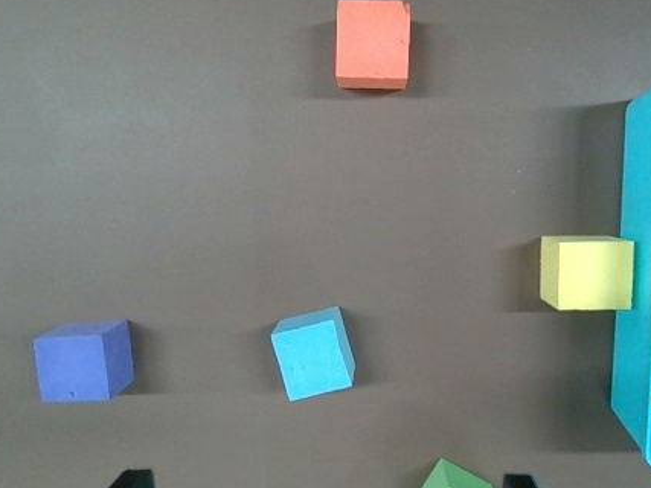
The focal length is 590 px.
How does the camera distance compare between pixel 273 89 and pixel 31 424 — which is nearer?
pixel 273 89

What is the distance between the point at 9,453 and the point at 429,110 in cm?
54.0

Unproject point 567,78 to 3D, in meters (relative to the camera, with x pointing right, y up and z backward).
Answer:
(0.222, 0.151, -0.530)

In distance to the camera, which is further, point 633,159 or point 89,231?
point 89,231

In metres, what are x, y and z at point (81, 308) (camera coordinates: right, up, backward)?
(-0.237, -0.064, -0.591)

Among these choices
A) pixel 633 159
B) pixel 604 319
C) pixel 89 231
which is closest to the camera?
pixel 633 159

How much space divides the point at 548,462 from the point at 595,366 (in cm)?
10.8

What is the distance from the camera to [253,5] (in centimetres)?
54.9

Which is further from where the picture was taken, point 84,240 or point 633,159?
point 84,240

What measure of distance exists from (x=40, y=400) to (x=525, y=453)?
1.603 ft

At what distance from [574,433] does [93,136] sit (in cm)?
54.5

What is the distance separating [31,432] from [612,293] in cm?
57.6

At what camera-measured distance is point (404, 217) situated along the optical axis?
0.555 meters

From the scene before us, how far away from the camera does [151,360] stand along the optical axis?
0.590 metres

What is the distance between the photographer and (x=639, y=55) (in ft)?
1.712

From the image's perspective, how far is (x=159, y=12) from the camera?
55.8cm

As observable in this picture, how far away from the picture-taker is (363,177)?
0.555m

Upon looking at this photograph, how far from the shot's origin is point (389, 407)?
0.574m

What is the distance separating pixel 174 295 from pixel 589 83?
437mm

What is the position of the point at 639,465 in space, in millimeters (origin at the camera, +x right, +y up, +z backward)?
(316, -223, -557)

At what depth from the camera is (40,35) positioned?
56.9 centimetres

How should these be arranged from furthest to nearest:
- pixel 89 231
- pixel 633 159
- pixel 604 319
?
pixel 89 231 → pixel 604 319 → pixel 633 159

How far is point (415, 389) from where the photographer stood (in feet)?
1.870
